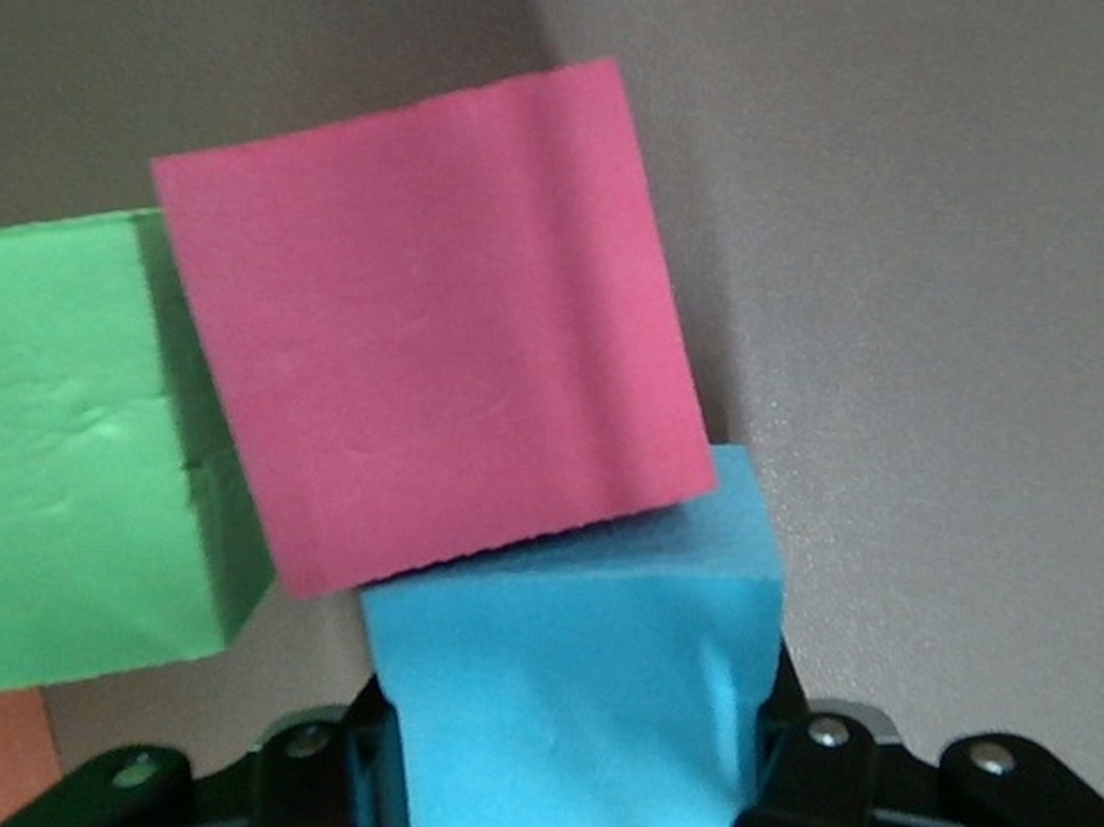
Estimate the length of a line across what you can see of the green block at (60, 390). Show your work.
Real span: about 5.5 cm
Endpoints: (37, 225), (100, 675)
Span in the image = sqrt((100 - 37)^2 + (675 - 225)^2) = 454 px
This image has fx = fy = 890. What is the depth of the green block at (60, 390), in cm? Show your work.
Depth = focal length * real span / span in the image = 890 * 5.5 / 454 = 10.8 cm
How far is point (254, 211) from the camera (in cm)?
10.1
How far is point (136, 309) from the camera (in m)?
0.104
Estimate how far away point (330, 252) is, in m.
0.103
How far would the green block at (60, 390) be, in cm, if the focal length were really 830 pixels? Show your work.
Depth = focal length * real span / span in the image = 830 * 5.5 / 454 = 10.1 cm
